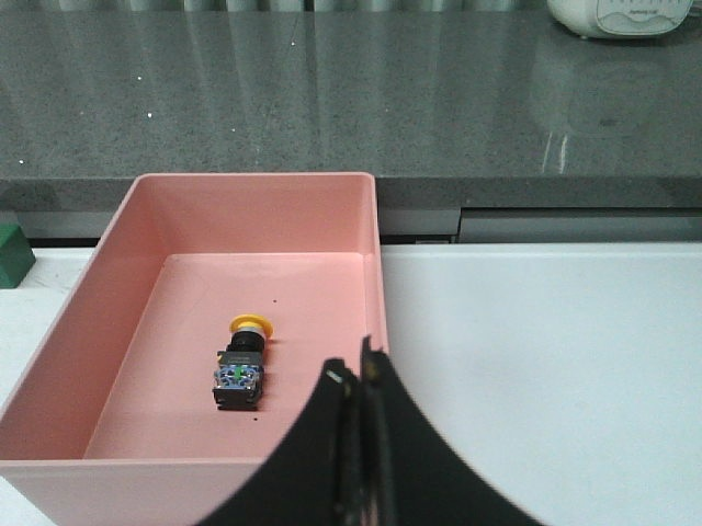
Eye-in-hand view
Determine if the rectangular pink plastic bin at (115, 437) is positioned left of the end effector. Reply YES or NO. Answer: YES.
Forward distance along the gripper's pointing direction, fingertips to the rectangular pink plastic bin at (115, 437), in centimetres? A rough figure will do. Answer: Something like 25 cm.
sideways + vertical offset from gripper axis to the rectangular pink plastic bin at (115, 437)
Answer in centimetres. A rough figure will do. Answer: Move 18 cm to the left and 21 cm down.
